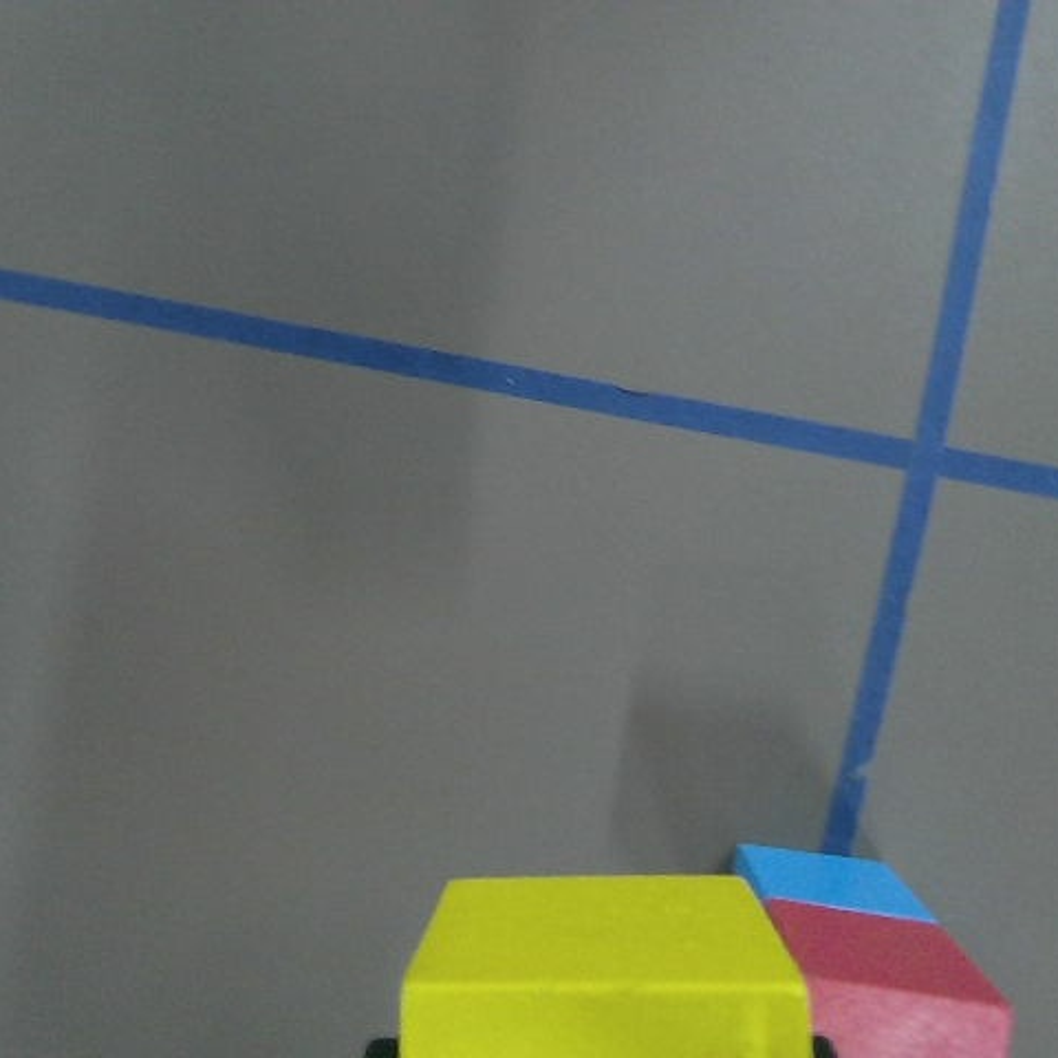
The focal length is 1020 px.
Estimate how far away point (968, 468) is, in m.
0.328
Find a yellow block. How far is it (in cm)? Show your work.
Pixel: (532, 968)
Endpoints: (411, 966), (794, 966)
Apparent size = 794 - 411 = 383 px
Real size ~ 5.5 cm
Depth = focal length * real size / apparent size = 1020 * 5.5 / 383 = 14.6 cm
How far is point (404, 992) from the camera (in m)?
0.142
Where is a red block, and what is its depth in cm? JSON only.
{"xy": [893, 986], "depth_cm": 24.1}
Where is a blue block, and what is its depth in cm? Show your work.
Pixel: (845, 882)
Endpoints: (735, 869), (912, 893)
Apparent size = sqrt((912 - 735)**2 + (893 - 869)**2) = 179 px
Real size ~ 5.2 cm
Depth = focal length * real size / apparent size = 1020 * 5.2 / 179 = 29.6 cm
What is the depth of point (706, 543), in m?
0.331
